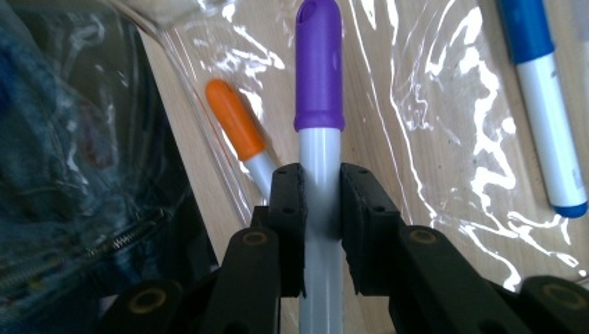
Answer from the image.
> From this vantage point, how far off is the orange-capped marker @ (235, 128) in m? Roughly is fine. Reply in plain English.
Depth: 0.17 m.
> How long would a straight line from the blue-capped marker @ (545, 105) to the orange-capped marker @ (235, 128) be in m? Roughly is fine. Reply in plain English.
Just about 0.16 m.
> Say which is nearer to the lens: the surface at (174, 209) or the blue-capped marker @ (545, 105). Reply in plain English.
The blue-capped marker @ (545, 105).
